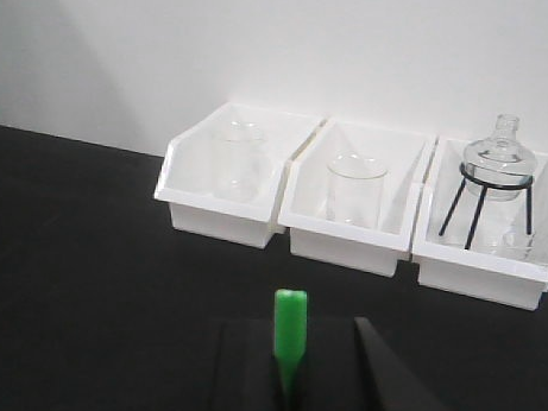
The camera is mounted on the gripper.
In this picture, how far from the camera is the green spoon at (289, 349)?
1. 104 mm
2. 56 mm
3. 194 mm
1. 104 mm

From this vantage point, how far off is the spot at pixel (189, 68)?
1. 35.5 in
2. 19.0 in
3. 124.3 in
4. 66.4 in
1. 35.5 in

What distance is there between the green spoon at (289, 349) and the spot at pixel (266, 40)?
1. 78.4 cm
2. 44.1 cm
1. 78.4 cm

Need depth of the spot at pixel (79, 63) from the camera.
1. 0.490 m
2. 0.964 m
2. 0.964 m

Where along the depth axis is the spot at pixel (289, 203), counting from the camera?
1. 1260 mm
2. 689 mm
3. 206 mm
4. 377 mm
2. 689 mm

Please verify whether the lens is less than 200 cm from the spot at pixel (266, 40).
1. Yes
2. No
1. Yes

